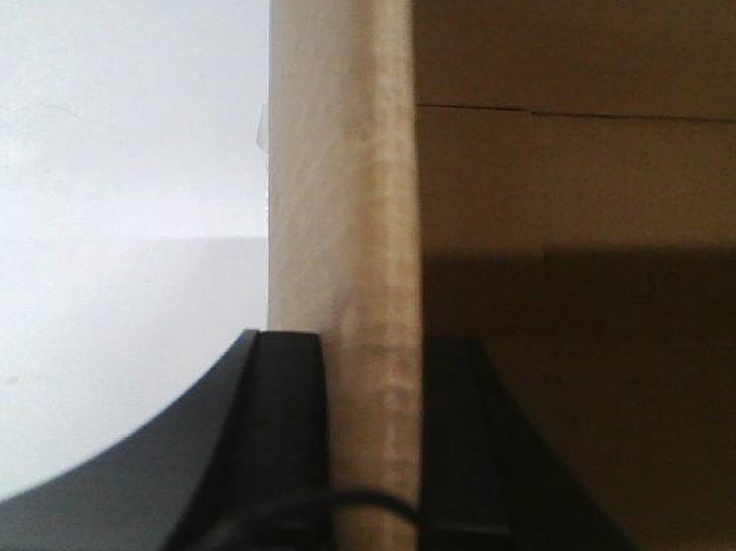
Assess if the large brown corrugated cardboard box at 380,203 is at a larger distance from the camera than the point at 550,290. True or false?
False.
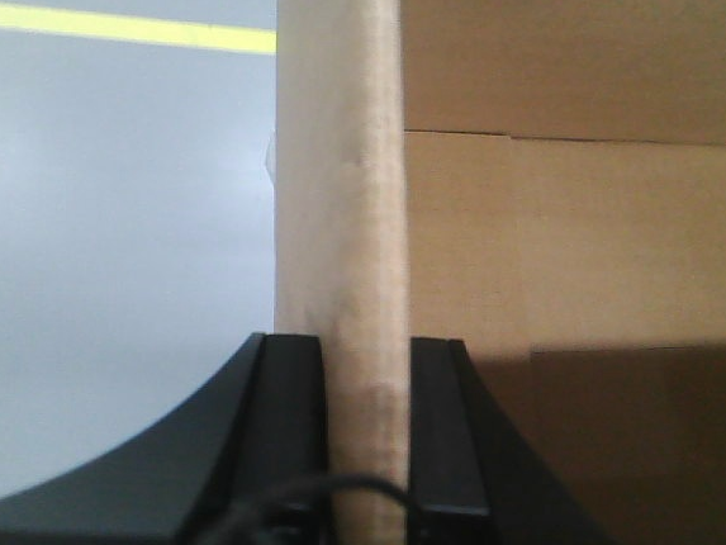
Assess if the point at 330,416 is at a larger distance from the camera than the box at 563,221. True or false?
False.
